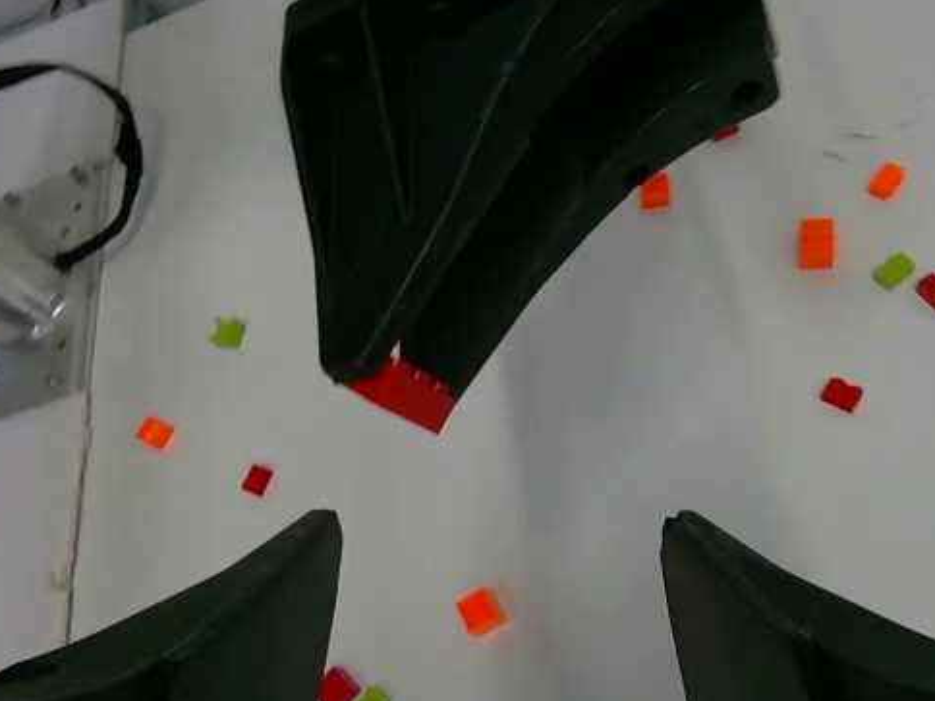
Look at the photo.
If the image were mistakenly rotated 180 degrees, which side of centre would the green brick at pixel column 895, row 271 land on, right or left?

left

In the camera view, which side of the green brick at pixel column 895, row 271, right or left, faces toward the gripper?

left

